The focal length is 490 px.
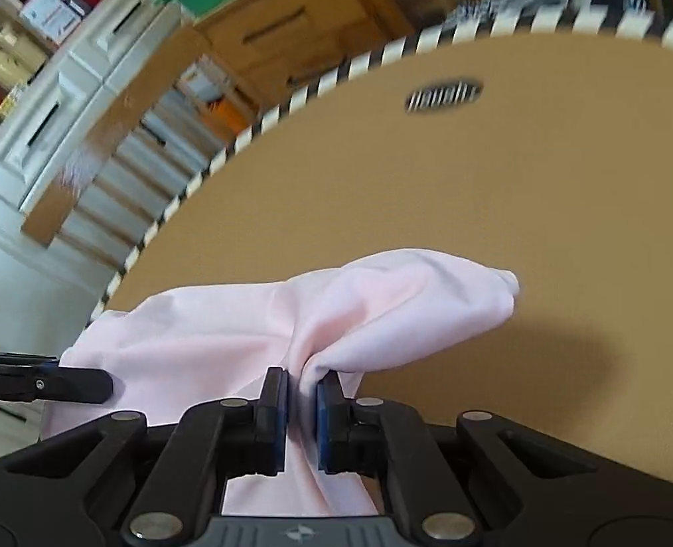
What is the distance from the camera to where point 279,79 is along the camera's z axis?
1021mm

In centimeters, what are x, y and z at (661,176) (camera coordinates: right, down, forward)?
(18.9, -5.6, 23.8)

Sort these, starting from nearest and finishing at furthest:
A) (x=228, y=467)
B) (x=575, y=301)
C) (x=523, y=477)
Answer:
(x=523, y=477) < (x=228, y=467) < (x=575, y=301)

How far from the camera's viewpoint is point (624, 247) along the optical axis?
0.23 metres

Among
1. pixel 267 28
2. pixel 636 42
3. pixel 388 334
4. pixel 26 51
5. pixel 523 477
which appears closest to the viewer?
pixel 523 477

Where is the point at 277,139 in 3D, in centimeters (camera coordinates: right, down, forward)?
(-6.5, -14.9, 53.6)

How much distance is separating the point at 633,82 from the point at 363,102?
0.27 m

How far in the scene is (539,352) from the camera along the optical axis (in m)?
0.24

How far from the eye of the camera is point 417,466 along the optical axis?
0.07 m

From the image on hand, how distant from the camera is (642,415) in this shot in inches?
7.33

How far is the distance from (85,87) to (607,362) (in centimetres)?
131.8

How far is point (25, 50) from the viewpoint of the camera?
1.05 m

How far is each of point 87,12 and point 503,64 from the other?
1283 mm

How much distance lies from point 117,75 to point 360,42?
72.6 centimetres

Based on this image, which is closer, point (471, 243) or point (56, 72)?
point (471, 243)

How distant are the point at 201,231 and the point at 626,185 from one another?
42.4 cm

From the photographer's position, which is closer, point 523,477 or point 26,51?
point 523,477

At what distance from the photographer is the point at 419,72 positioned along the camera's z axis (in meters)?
0.44

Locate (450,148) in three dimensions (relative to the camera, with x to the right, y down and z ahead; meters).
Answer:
(0.087, -0.094, 0.360)

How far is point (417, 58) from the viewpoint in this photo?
0.45 m

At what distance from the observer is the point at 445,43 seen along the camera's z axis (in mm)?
443

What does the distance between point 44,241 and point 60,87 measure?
0.60 m

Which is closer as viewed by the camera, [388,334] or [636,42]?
[388,334]
